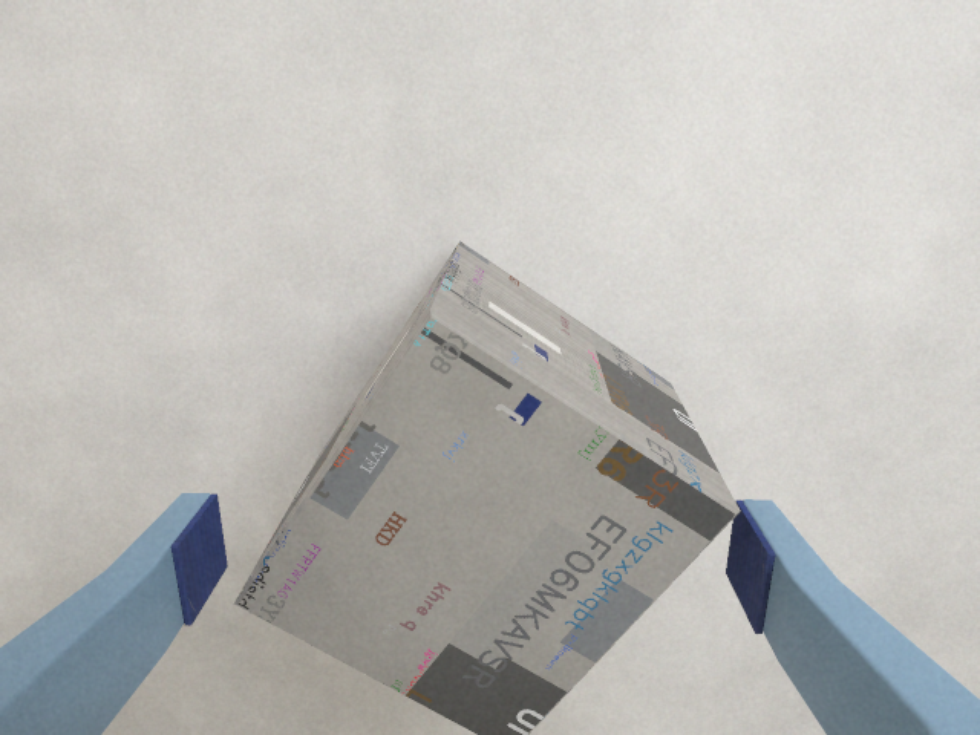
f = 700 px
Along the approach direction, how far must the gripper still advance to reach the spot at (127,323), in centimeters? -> Around 5.2 centimeters to go.
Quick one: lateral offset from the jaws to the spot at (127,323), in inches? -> Best guess: 3.8 inches left.
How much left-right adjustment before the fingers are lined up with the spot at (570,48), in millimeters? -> 21 millimeters right or so.
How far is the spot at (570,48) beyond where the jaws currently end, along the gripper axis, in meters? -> Something like 0.048 meters.
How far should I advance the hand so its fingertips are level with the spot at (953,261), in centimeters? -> That'd be 4.7 centimeters.
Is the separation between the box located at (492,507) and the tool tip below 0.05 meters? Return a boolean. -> true
